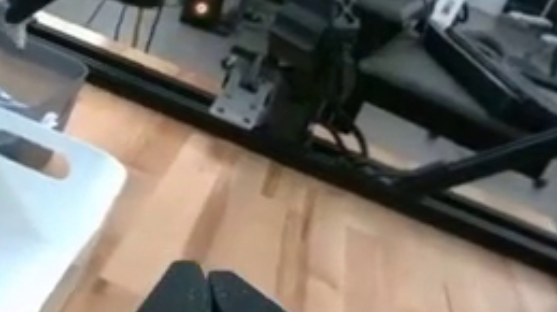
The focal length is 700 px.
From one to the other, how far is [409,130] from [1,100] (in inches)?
25.83

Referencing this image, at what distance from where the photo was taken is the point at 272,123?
2.766 feet

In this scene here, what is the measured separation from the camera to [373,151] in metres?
0.93

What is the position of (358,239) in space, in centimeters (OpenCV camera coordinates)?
(7.7, 8.6, 73.4)

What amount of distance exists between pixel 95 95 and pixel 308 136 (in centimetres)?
25.6

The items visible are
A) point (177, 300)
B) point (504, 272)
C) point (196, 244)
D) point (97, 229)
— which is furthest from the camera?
point (504, 272)

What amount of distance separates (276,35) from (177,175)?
17.8 centimetres

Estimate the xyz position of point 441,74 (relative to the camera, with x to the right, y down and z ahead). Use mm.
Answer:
(274, -140, 1279)

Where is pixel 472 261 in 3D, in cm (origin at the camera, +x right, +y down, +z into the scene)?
(20.5, 11.5, 80.3)

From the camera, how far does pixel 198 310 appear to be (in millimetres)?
88

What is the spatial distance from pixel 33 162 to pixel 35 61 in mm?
204

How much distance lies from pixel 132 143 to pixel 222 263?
199 millimetres

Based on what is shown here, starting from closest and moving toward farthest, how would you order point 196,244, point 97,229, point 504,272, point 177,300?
point 177,300 < point 97,229 < point 196,244 < point 504,272

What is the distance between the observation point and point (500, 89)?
3.855 ft

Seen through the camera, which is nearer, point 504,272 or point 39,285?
point 39,285

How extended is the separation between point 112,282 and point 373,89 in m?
0.73

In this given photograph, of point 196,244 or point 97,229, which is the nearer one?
point 97,229

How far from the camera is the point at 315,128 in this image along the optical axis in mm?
891

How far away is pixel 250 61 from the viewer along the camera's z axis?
2.748 ft

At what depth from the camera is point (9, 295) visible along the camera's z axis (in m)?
0.42

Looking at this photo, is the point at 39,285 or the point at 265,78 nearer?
the point at 39,285

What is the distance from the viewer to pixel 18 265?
0.45 m

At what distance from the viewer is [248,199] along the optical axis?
0.71 metres
